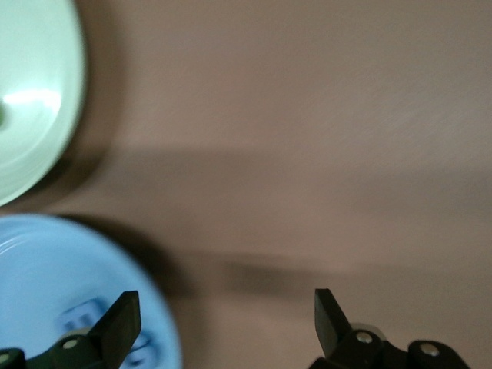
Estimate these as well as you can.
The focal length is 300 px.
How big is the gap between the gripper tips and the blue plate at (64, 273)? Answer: About 14.0 cm.
